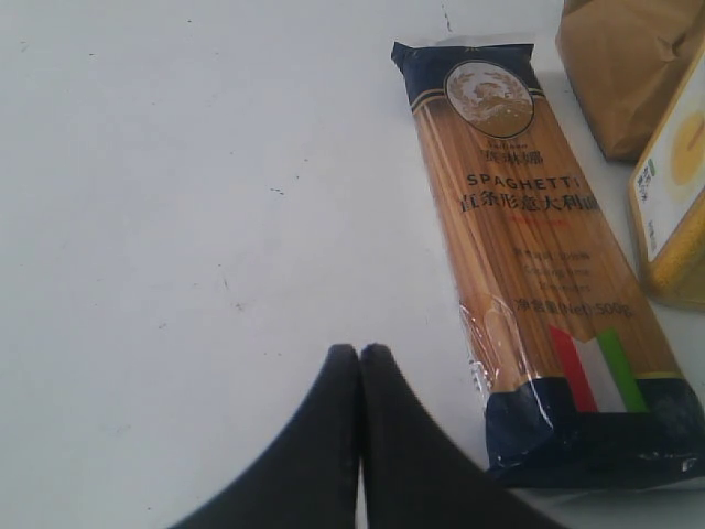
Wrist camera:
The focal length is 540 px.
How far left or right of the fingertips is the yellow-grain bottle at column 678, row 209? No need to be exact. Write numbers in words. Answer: right thirteen centimetres
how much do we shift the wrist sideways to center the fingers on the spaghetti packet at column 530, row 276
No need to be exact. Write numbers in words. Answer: right seven centimetres
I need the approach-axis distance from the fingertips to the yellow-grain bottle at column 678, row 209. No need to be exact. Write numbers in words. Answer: twelve centimetres
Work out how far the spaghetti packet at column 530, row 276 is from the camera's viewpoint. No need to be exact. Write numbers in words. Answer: twenty-one centimetres
